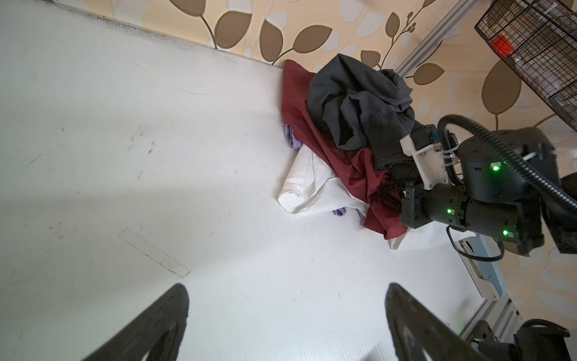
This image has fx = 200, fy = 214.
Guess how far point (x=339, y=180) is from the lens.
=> approx. 0.404 m
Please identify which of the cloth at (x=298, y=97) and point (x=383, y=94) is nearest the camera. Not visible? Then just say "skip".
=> point (x=383, y=94)
